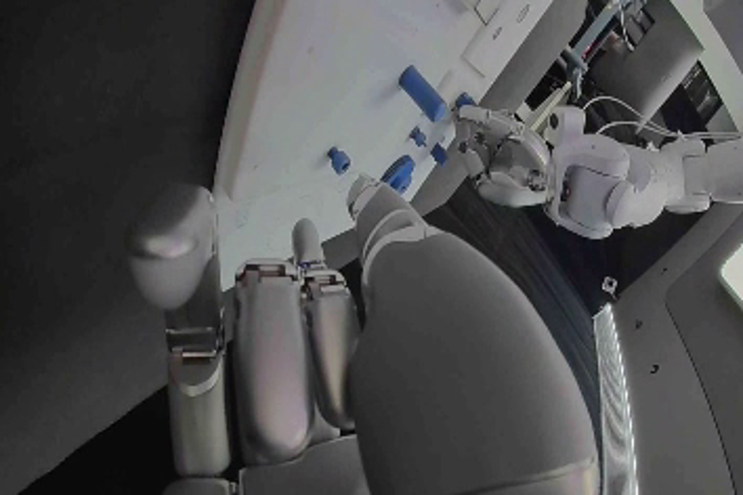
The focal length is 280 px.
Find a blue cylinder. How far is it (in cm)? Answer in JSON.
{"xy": [427, 99], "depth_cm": 18.0}
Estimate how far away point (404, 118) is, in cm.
26.2
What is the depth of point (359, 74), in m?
0.154
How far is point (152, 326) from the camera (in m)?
0.187
